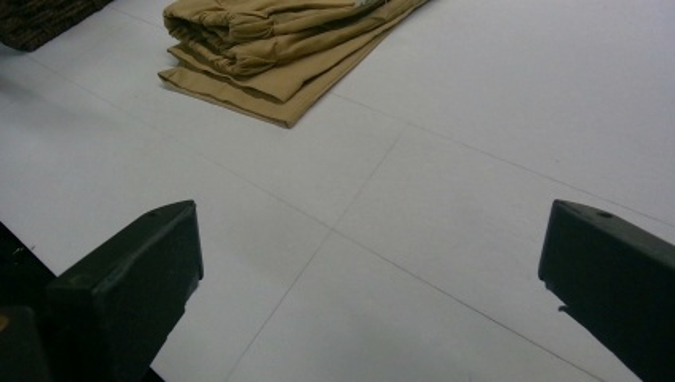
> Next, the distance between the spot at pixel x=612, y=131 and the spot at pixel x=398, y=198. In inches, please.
5.7 in
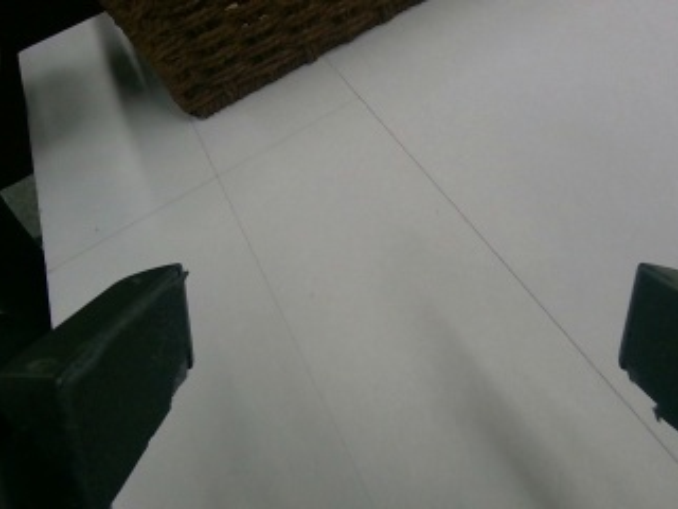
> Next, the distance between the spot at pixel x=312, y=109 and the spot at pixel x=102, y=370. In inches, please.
9.0 in
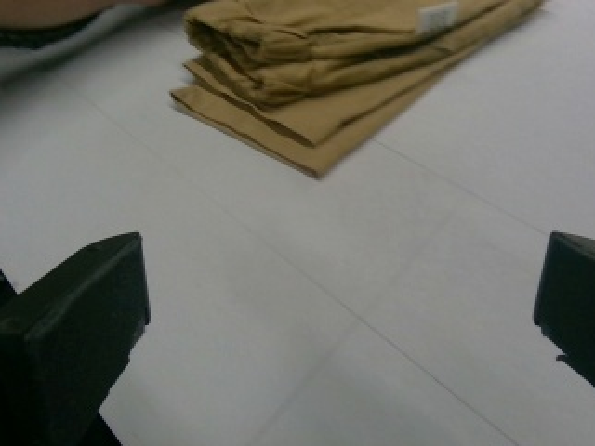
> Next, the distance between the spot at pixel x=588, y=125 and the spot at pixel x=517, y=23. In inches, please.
4.1 in
